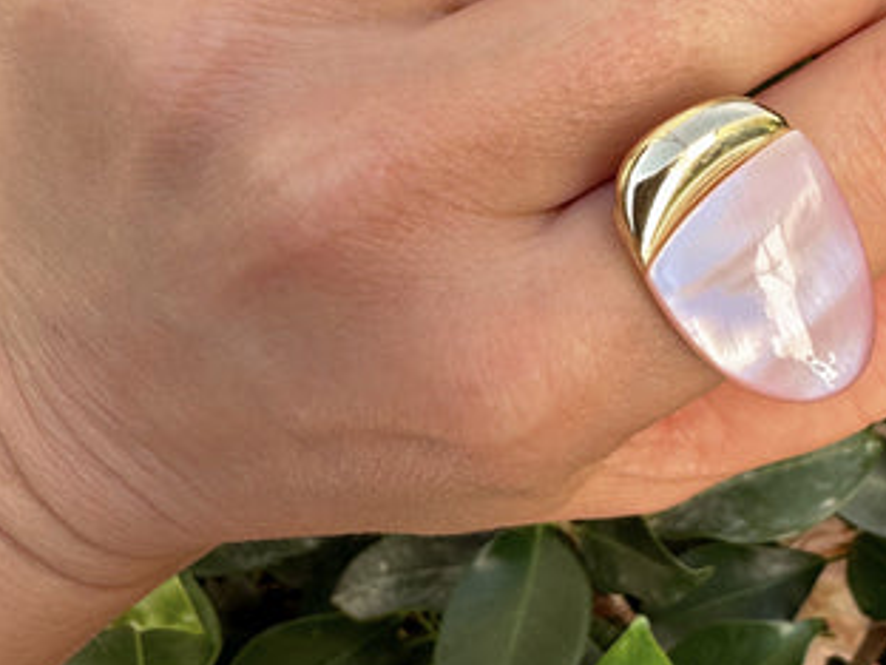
The ring at 751,248 lies at a distance from pixel 387,569 of about 0.10 m.
The distance from pixel 180,316 to pixel 342,407 is 0.02 m.
Depth comparison of pixel 387,569 and the ring at 751,248: the farther is pixel 387,569.
The distance between the lens and pixel 342,407 is 0.22 m.
Measured from the camera, pixel 623,296 is 0.21 m away.
Seen from the camera, pixel 180,316 lies at a depth of 0.22 m.
